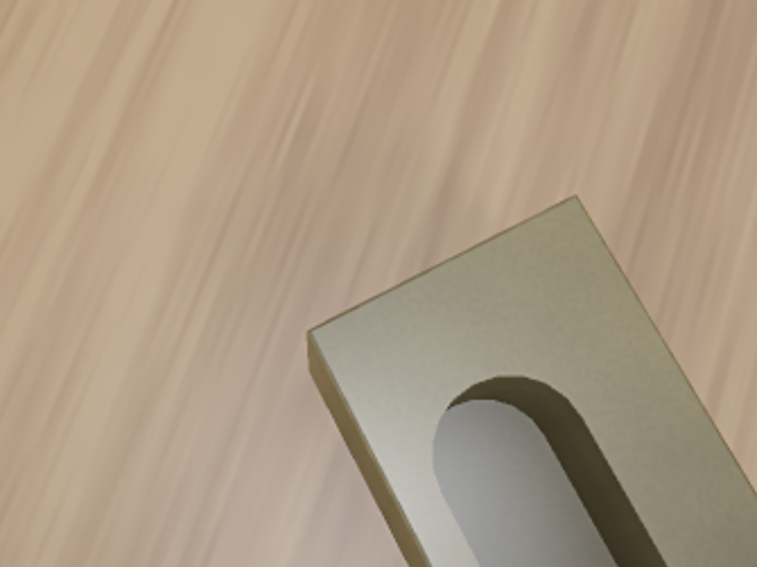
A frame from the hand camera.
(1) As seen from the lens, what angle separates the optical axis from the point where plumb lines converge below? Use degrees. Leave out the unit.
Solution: 13
